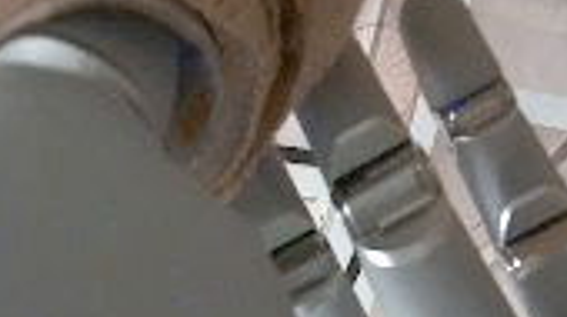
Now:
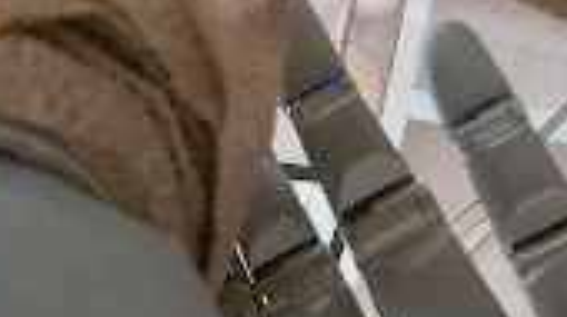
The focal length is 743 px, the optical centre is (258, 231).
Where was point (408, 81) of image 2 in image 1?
hidden
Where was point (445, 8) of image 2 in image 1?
out of view
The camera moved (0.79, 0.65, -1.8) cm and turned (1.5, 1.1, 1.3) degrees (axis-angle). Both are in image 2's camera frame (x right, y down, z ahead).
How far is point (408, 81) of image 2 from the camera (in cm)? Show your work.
Match in image 1: hidden, so can't triangulate
Estimated depth ≈ 49.9 cm
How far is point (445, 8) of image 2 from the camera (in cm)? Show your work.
Match in image 1: out of view, so can't triangulate
Estimated depth ≈ 49.4 cm
